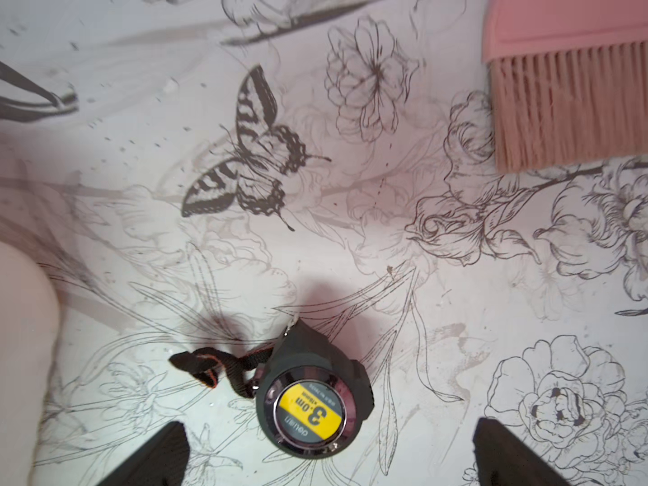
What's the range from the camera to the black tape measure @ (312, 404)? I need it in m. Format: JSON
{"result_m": 0.162}
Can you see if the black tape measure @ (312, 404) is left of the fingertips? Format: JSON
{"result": true}
